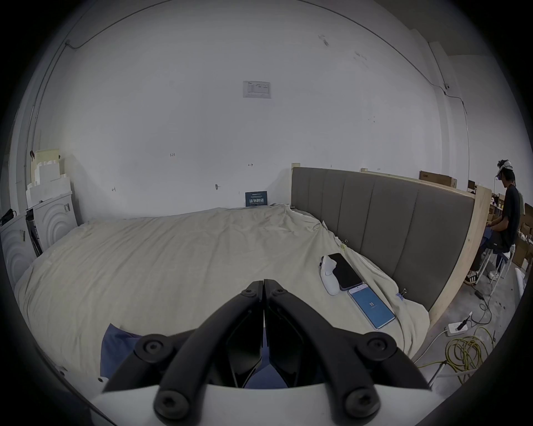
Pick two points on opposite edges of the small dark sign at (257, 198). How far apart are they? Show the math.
Actual size: about 17.4 cm
Opposite edges: (245, 199), (267, 198)
Size in the image = sqrt((267 - 245)^2 + (199 - 198)^2) = 22 px
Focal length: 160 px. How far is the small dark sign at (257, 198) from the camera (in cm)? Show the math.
Distance from the camera = focal length * actual size / size in the image = 160 * 17.4 / 22 = 126.5 cm
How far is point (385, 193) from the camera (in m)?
0.382
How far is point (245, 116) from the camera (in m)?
1.062
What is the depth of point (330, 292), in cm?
37.6
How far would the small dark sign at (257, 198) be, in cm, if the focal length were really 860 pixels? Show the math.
Distance from the camera = focal length * actual size / size in the image = 860 * 17.4 / 22 = 680.2 cm
